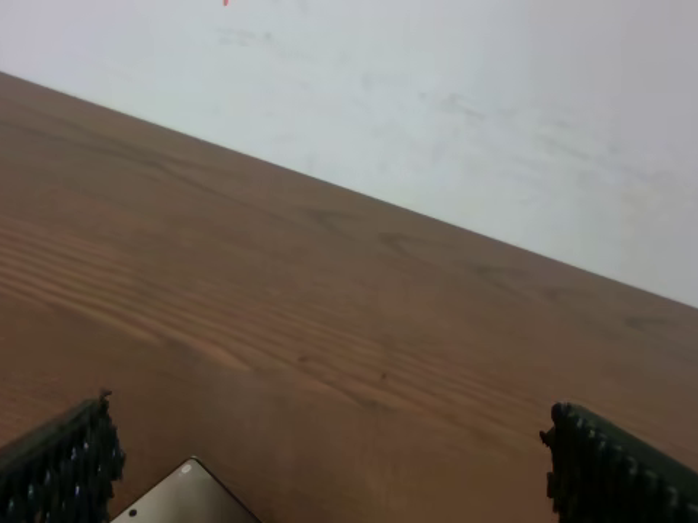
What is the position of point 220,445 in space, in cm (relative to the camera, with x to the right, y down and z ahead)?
(-7.2, 10.3, 26.3)

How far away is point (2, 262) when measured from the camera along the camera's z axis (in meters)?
0.322

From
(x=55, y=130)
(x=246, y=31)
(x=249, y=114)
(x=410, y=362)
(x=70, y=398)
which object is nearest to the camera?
(x=70, y=398)

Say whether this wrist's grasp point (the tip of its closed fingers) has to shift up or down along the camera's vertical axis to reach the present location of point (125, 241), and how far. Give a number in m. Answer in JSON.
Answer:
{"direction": "up", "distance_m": 0.050}

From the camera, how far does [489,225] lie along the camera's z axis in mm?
638

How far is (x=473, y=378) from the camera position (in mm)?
383

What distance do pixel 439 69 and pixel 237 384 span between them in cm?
42.3

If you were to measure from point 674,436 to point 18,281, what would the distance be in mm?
530

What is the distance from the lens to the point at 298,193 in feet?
1.845

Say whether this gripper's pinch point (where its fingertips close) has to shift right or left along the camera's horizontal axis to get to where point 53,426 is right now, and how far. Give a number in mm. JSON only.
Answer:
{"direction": "left", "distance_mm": 48}

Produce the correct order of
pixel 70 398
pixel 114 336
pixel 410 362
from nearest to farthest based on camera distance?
1. pixel 70 398
2. pixel 114 336
3. pixel 410 362

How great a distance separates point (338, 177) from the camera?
61.8 centimetres

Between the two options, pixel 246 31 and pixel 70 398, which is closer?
pixel 70 398

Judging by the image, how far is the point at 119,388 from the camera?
0.892 feet

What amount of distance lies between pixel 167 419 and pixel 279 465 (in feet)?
0.226

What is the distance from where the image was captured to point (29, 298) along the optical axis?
30.4cm

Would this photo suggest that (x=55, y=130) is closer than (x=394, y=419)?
No

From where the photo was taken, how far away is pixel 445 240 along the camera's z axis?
23.08 inches

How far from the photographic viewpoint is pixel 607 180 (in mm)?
595

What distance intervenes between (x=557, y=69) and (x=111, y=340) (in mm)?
527

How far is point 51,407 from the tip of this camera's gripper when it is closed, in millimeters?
224

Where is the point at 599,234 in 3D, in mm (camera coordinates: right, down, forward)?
(336, -36, 633)

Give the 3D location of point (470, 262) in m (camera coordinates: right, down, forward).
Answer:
(0.143, 0.001, 0.561)

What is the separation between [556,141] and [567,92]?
0.058m

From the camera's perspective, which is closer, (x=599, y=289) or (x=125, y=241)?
(x=125, y=241)

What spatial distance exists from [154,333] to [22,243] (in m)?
0.130

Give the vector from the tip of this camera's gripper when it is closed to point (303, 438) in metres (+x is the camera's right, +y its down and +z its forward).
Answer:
(-0.026, 0.073, 0.190)
